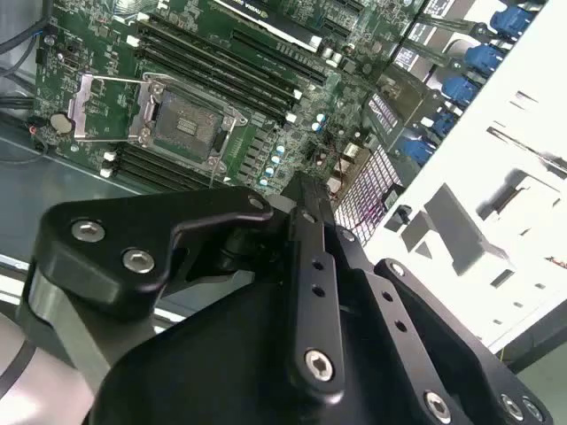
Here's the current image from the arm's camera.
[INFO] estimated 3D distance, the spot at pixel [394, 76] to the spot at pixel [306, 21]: 3 inches.
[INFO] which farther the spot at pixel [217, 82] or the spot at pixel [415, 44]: The spot at pixel [217, 82].
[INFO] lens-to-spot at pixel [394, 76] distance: 11 inches.
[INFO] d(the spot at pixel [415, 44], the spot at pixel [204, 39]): 7 inches.
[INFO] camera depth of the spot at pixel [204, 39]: 12 inches.
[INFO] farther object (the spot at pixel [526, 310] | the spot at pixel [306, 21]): The spot at pixel [526, 310].
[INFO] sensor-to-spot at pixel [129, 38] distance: 11 inches.
